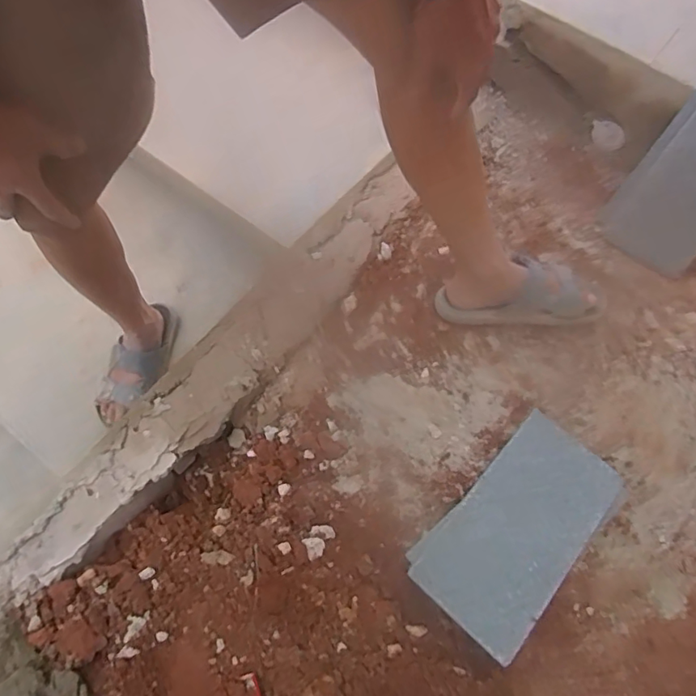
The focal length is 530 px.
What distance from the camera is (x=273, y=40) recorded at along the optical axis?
3.294 feet

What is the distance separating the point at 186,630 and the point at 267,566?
11.9cm

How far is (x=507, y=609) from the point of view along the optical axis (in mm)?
638

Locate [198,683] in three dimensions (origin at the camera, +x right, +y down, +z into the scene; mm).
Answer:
(-176, 396, 626)

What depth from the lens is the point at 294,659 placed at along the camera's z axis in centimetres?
64.0

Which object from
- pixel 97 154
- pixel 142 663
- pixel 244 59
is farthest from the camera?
pixel 244 59

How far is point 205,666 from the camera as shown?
24.99 inches

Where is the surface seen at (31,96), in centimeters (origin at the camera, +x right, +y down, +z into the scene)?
(-27.2, -21.6, 45.6)

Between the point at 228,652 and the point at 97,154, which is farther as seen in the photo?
the point at 228,652

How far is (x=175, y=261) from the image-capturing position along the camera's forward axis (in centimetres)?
109.5

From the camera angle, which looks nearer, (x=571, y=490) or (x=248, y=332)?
(x=571, y=490)

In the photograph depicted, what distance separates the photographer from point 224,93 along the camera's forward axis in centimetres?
100.3

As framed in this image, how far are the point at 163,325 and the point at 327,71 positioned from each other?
58.2cm

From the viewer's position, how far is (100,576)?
2.285 feet

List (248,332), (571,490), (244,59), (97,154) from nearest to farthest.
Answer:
(97,154) < (571,490) < (248,332) < (244,59)

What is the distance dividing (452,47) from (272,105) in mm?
623

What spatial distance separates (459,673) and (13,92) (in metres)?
0.771

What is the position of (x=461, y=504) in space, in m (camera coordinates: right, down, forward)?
(0.151, 0.208, 0.703)

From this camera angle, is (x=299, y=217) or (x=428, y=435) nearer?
(x=428, y=435)

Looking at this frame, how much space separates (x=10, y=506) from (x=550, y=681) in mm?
984

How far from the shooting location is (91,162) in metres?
0.563

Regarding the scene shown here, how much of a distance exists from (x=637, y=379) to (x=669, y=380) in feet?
0.170

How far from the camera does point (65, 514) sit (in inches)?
27.98
